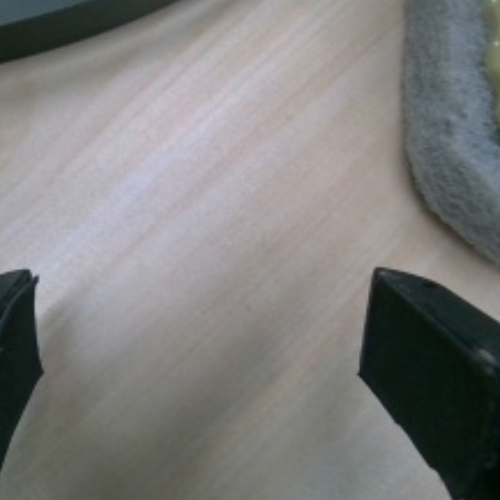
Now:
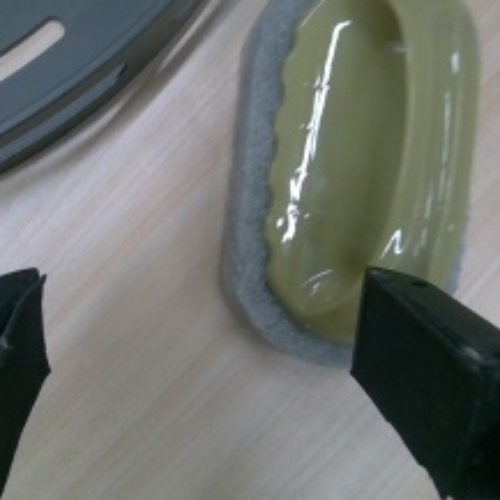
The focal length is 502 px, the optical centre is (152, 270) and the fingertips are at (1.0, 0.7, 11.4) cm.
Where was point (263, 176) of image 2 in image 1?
[478, 0]
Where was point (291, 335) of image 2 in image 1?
out of view
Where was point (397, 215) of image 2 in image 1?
out of view
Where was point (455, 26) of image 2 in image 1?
out of view
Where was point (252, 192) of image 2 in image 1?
[463, 21]
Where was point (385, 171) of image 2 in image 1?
out of view
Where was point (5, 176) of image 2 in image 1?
[123, 30]
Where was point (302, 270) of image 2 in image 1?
out of view
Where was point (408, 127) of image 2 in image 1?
out of view
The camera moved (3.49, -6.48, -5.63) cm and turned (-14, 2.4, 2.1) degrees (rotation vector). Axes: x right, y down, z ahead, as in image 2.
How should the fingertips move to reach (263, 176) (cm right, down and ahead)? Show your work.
In image 1: (478, 0)
Lens distortion: small
With the camera's turn undone = (478, 0) rotated by (14, -2.4, -2.1) degrees = (493, -189)
Parallax in y = -189 - 176 = -365 px
Pixels from centre = -189 - 270 = -459 px
Depth = (focal length * move down - pixels from centre * move ahead) / parallax = (502 * (-6.48) - (-459) * (-5.63)) / (-365) = (-3252.96 - 2584.17) / (-365) = -5837.13 / (-365) = 16.0 cm
Right of the camera = (x - centre x) * depth / focal length = (263 - 152) * 16.0 / 502 = 3.5 cm
Down from the camera = (y - centre y) * depth / focal length = (176 - 270) * 16.0 / 502 = -3.0 cm
Offset = (right, down, depth) - fingertips = (3.5, -3.0, 16.0) - (1.0, 0.7, 11.4) = (2.5, -3.7, 4.6) cm
Between the fingers? no
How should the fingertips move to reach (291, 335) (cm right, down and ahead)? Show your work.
In image 1: out of view, so can't triangulate
Depth: about 16.1 cm
Right of the camera = (x - centre x) * depth / focal length = (291 - 152) * 16.1 / 502 = 4.5 cm
Down from the camera = (y - centre y) * depth / focal length = (335 - 270) * 16.1 / 502 = 2.1 cm
Offset = (right, down, depth) - fingertips = (4.5, 2.1, 16.1) - (1.0, 0.7, 11.4) = (3.5, 1.4, 4.7) cm
Between the fingers? no
